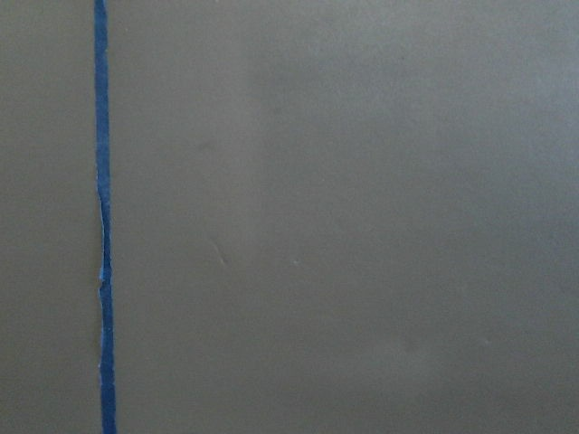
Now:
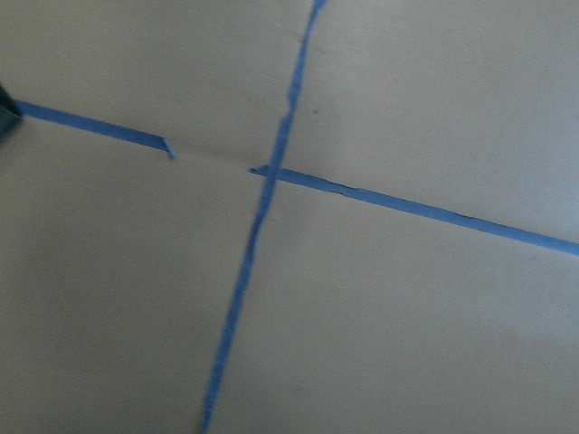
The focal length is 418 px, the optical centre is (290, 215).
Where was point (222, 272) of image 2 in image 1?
[78, 35]
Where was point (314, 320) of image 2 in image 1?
[198, 47]
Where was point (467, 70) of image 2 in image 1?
out of view
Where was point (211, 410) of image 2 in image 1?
[108, 200]
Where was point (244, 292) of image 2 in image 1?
[107, 46]
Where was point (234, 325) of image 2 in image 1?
[106, 88]
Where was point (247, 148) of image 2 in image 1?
out of view
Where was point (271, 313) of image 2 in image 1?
[144, 58]
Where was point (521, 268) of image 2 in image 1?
out of view
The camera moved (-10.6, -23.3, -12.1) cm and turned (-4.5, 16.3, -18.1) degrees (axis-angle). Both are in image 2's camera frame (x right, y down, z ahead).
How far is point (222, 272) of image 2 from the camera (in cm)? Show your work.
In image 1: (78, 35)
Lens distortion: small
Corrected for the turn = (78, 35) rotated by (4.5, -16.3, 18.1) degrees = (-19, -141)
Shift in y = -141 - 272 = -413 px
Pixels from centre = -141 - 215 = -356 px
Depth = (focal length * move down - pixels from centre * move ahead) / shift = (418 * (-23.3) - (-356) * (-12.1)) / (-413) = (-9739.4 - 4307.6) / (-413) = -14047 / (-413) = 34.0 cm
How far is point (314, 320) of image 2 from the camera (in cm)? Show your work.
In image 1: (198, 47)
Lens distortion: small
Corrected for the turn = (198, 47) rotated by (4.5, -16.3, 18.1) degrees = (130, -54)
Shift in y = -54 - 320 = -374 px
Pixels from centre = -54 - 215 = -269 px
Depth = (focal length * move down - pixels from centre * move ahead) / shift = (418 * (-23.3) - (-269) * (-12.1)) / (-374) = (-9739.4 - 3254.9) / (-374) = -12994.3 / (-374) = 34.7 cm
